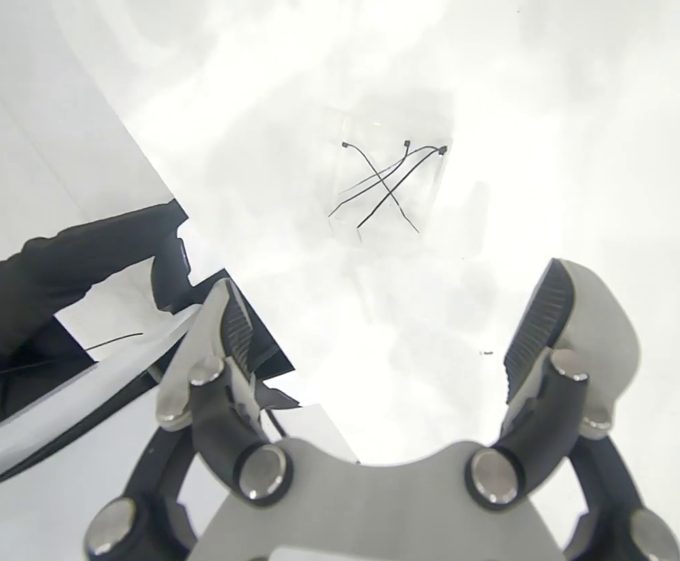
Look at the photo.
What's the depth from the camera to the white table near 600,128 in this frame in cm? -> 18.0
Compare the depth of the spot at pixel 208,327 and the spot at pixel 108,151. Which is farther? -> spot at pixel 108,151
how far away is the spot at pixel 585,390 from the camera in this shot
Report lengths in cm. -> 6.5
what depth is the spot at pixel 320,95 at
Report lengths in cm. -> 23.2
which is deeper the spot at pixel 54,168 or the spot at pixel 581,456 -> spot at pixel 54,168
